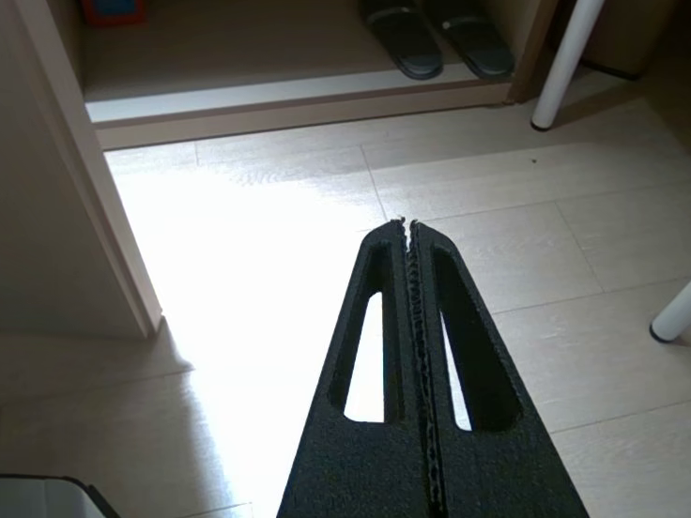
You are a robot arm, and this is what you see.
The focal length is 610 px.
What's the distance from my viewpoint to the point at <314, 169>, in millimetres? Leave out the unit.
1077
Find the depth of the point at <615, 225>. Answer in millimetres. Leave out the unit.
1038
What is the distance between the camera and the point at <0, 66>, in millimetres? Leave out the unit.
493
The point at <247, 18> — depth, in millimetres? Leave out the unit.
1193
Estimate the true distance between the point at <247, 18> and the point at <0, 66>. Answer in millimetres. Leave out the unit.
772
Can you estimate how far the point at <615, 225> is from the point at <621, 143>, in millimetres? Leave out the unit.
206
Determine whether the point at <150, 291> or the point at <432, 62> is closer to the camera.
point at <150, 291>
